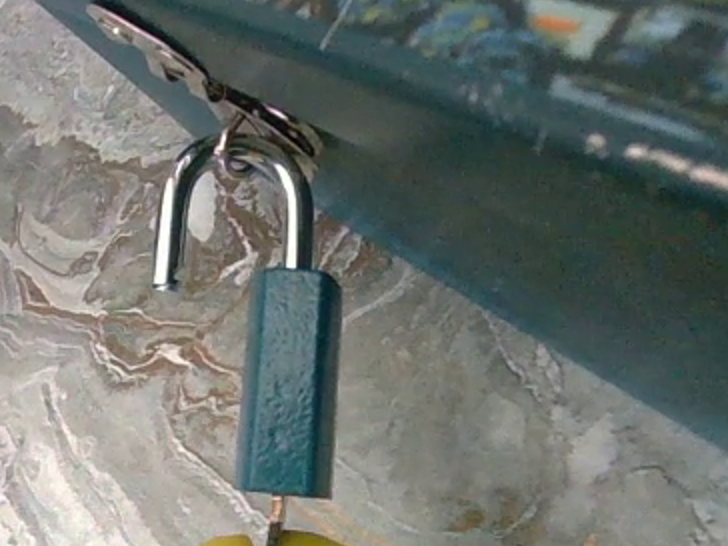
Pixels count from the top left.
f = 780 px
Operator: Tell me the distance from the camera to the small metal hasp at pixel x=155, y=39. (Unit: cm) Number only.
Robot: 9.4
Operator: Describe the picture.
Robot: A teal padlock with a silver shackle hangs open from a metal latch on a dark teal box, with a key in its base, above a grey and brown marbled surface.
Operator: Estimate the true distance between point x=263, y=371 and the small metal hasp at pixel x=155, y=39. (Unit: cm) Number only.
Robot: 4.3
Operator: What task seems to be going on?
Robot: Someone or something seems to be using a key to lock or unlock a padlock on a box's latch.
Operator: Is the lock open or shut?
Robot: The lock is open, with one end of its shackle free.
Operator: distance camera point x=369, y=227
(Unit: cm) Number only.
Robot: 13.4
Operator: How far off is the padlock at pixel x=291, y=381 from whoever took this picture, in cm? Number only.
Robot: 8.5
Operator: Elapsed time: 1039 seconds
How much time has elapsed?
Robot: 1039 seconds have elapsed.
